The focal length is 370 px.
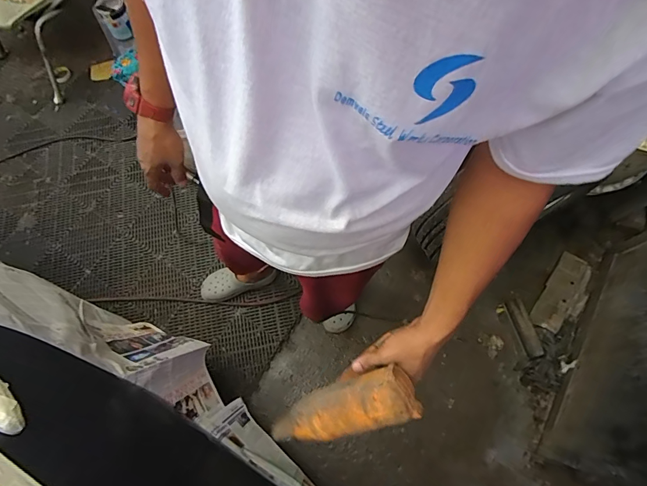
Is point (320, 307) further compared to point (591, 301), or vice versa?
point (591, 301)

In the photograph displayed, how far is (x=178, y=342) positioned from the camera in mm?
1056

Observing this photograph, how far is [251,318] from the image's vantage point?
4.465 ft

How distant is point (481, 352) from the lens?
130.4 centimetres

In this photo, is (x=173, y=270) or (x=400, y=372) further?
(x=173, y=270)

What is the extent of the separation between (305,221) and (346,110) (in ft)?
0.459

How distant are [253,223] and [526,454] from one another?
127.6cm

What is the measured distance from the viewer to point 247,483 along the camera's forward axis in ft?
3.481

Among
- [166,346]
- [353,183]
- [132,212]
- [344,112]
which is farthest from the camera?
[132,212]

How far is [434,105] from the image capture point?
0.241 meters

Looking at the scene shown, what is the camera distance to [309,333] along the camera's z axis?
1.344m

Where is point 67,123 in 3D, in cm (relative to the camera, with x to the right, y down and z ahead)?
(-120.4, -56.0, 170.4)

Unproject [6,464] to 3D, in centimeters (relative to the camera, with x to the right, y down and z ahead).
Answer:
(-36.0, 25.1, 40.8)

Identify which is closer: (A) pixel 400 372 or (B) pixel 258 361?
(A) pixel 400 372

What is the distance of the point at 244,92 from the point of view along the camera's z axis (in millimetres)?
265

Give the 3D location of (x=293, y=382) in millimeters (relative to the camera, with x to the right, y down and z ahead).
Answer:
(-109, 495, 1306)

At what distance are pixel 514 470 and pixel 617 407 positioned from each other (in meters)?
0.398

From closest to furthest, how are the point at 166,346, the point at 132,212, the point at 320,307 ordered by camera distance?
the point at 320,307
the point at 166,346
the point at 132,212

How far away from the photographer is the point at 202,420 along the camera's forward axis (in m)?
0.993

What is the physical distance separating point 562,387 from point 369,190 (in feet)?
4.145

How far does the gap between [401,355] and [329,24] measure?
0.424m

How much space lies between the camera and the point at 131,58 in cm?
137.0

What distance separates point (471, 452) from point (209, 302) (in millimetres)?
1028
